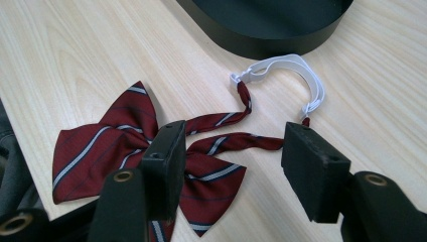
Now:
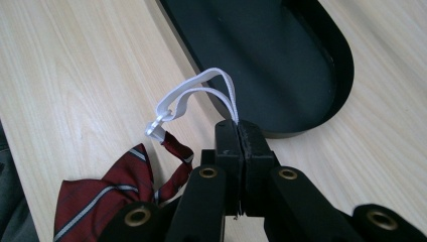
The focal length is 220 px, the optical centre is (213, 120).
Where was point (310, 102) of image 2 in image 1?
[315, 19]
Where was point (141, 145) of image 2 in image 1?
[139, 82]
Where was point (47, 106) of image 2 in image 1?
[40, 66]
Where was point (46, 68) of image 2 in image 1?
[37, 32]
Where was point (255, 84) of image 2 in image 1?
[251, 12]
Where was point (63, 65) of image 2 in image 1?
[54, 27]
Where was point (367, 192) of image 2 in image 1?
[399, 96]
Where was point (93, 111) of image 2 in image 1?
[86, 63]
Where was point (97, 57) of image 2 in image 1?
[86, 16]
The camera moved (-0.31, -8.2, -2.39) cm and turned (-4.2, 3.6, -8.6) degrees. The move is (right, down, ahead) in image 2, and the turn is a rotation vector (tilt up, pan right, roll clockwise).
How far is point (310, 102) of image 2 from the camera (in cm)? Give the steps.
In image 1: (315, 19)
Lens distortion: small
With the camera's turn undone = (315, 19) rotated by (4.2, -3.6, 8.6) degrees = (317, 18)
Parallax in y = 18 - 102 = -84 px
Pixels from centre = 18 - 120 = -102 px
Depth = (focal length × move down - pixels from centre × move ahead) / parallax = (220 × (-8.2) - (-102) × (-2.39)) / (-84) = (-1804 - 243.78) / (-84) = -2047.78 / (-84) = 24.4 cm
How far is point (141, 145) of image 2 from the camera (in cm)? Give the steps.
In image 1: (139, 82)
Lens distortion: small
With the camera's turn undone = (139, 82) rotated by (4.2, -3.6, 8.6) degrees = (130, 52)
Parallax in y = 52 - 145 = -93 px
Pixels from centre = 52 - 120 = -68 px
Depth = (focal length × move down - pixels from centre × move ahead) / parallax = (220 × (-8.2) - (-68) × (-2.39)) / (-93) = (-1804 - 162.52) / (-93) = -1966.52 / (-93) = 21.1 cm
